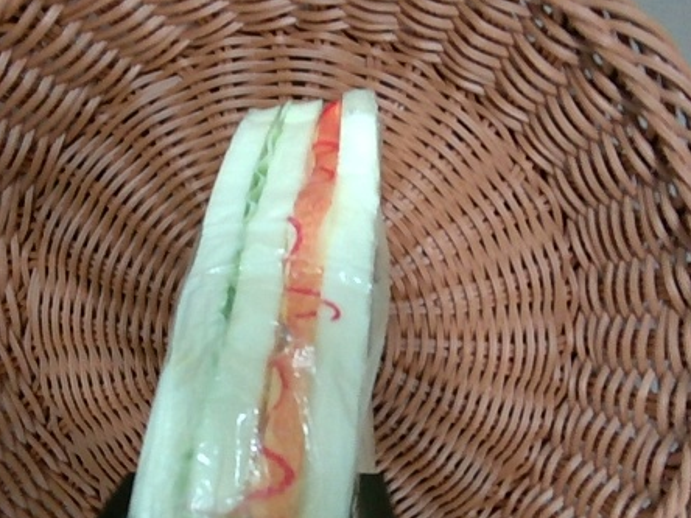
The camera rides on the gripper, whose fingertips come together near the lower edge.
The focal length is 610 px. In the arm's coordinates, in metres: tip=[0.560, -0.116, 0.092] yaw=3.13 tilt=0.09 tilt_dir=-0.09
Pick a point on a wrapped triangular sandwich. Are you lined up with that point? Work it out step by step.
Wrapped triangular sandwich: pixel (260, 394)
Spot straight below the gripper: (258, 499)
Offset right in the image ≈ 0.004 m
Offset up in the image ≈ 0.036 m
Image right, in the arm's axes = (cos(yaw), sin(yaw)) = (cos(3.13), sin(3.13)) = (-1.000, 0.012)
Image up, in the arm's axes = (-sin(yaw), cos(yaw)) = (-0.012, -1.000)
Move = offset right × image right + offset up × image up = 0.004 × (-1.000, 0.012) + 0.036 × (-0.012, -1.000) = (-0.004, -0.036) m
Goal = tip + move = (0.560, -0.116) + (-0.004, -0.036) = (0.556, -0.152) m
Distance to move = √((-0.004)² + (-0.036)²) = 0.036 m
Lined up (within 0.02 m)? 0.036 ≥ 0.02, so no
